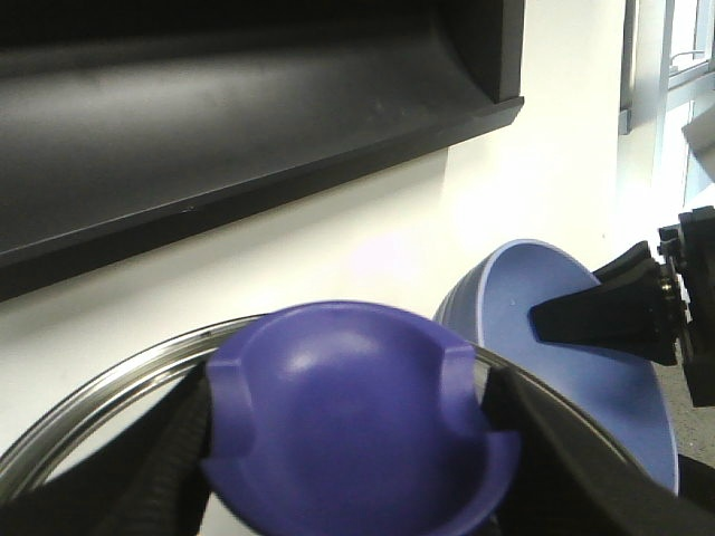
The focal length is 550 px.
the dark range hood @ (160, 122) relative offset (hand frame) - 9.9 cm to the left; 3.2 cm up; 19.3 cm forward
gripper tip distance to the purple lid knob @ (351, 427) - 1.1 cm
